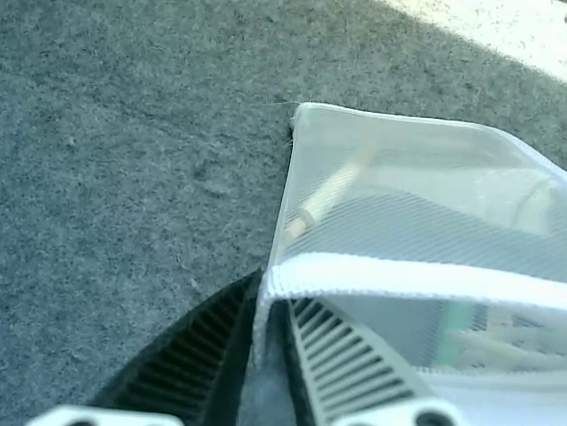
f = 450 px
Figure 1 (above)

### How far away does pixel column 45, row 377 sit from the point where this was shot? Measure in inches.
~10.3 inches

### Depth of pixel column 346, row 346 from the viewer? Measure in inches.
~4.0 inches

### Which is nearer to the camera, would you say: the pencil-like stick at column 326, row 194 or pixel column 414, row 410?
Pixel column 414, row 410

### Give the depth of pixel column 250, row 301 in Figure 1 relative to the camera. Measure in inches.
~4.9 inches

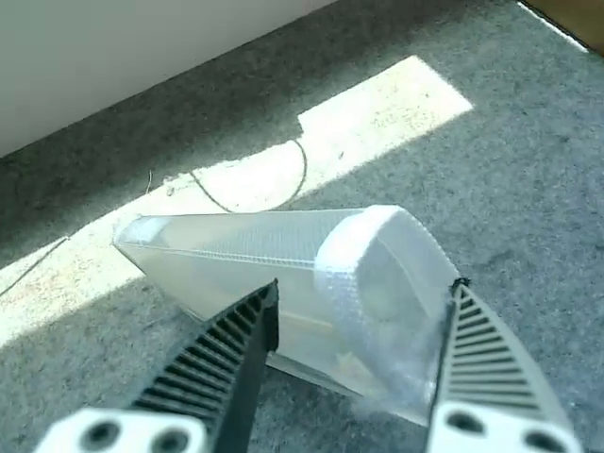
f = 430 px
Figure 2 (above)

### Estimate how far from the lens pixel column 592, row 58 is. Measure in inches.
~16.2 inches

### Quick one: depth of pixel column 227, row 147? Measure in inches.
~15.6 inches

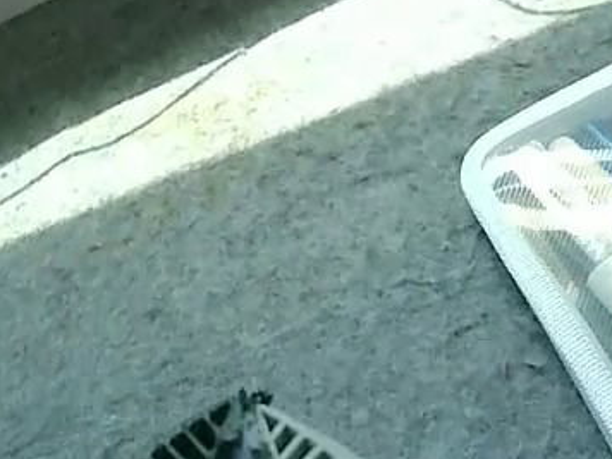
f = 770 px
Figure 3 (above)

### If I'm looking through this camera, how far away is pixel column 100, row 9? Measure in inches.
~18.5 inches

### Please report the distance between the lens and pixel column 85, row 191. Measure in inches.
~15.5 inches

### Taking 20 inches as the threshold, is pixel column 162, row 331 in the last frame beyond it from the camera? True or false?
False

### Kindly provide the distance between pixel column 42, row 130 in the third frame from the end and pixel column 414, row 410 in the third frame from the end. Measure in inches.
~11.1 inches

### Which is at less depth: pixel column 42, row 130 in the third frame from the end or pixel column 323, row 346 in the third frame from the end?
Pixel column 323, row 346 in the third frame from the end

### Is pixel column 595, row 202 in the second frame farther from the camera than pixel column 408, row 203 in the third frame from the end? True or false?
True

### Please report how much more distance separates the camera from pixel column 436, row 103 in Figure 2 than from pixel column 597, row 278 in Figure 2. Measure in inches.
~3.4 inches

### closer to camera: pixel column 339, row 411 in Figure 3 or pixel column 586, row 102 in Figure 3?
Pixel column 339, row 411 in Figure 3

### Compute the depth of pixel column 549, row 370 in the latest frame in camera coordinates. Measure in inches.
~10.7 inches

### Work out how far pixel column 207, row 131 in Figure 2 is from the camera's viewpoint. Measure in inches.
~16.0 inches

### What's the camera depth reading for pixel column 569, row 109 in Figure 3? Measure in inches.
~13.0 inches

